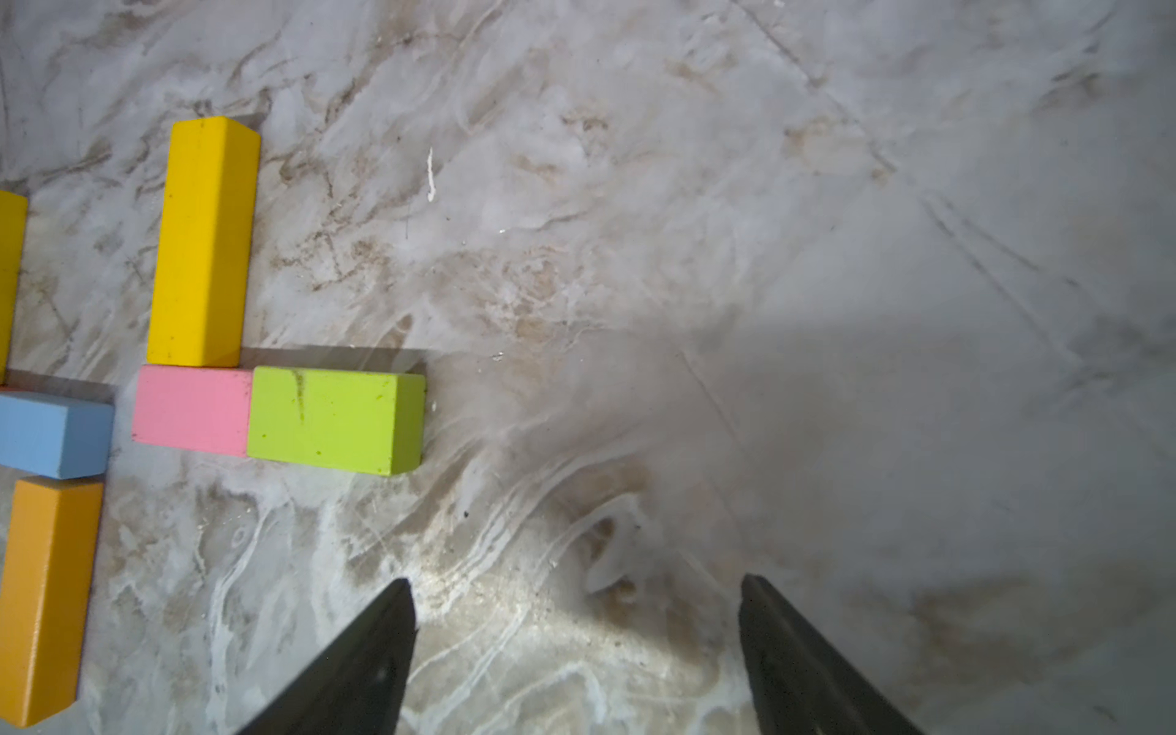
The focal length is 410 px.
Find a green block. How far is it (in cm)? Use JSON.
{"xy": [337, 419], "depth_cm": 13.3}
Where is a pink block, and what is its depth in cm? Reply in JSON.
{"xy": [190, 402], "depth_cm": 15.1}
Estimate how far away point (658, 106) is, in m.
0.127
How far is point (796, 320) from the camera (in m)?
0.113
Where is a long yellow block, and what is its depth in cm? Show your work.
Position in the image: (210, 190)
Opposite edges: (191, 366), (218, 117)
Apparent size = √((218 - 191)² + (366 - 117)²) = 250 px
Physical size ≈ 8.9 cm
Distance = focal length · physical size / apparent size = 410 · 8.9 / 250 = 14.6 cm
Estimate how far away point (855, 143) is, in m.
0.112
